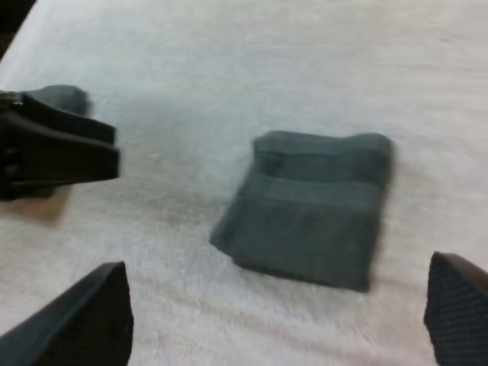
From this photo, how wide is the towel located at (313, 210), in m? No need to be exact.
0.15 meters
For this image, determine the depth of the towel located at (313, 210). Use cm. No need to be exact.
45 centimeters
